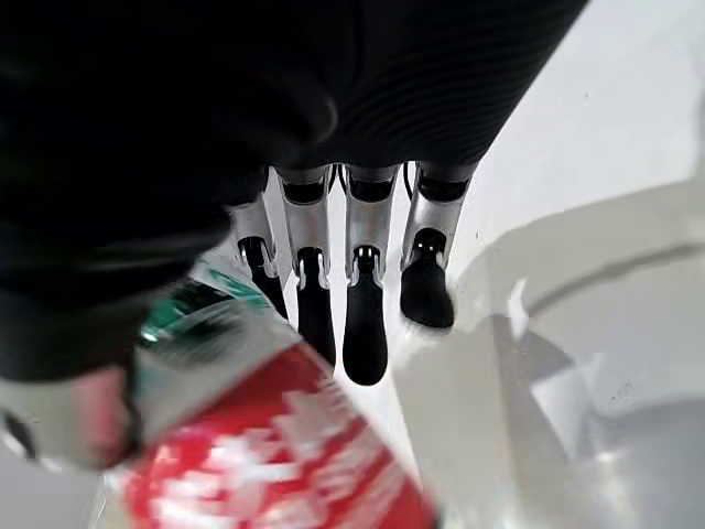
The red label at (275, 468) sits 70 mm from the camera.
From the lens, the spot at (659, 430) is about 113 mm away.
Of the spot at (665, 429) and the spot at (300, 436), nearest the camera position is the spot at (300, 436).
